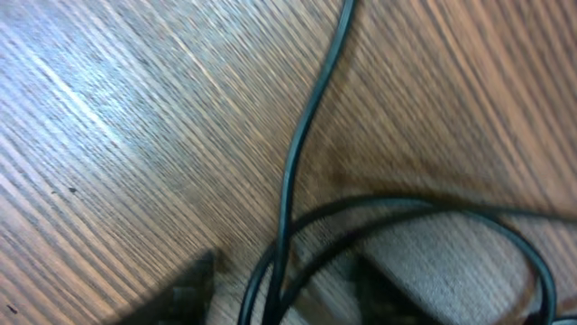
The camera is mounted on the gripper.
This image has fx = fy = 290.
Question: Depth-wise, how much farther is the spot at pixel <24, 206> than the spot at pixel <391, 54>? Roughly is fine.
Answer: roughly 2 cm

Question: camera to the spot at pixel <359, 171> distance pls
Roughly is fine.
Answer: roughly 9 cm

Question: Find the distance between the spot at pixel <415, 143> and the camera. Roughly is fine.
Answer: roughly 8 cm

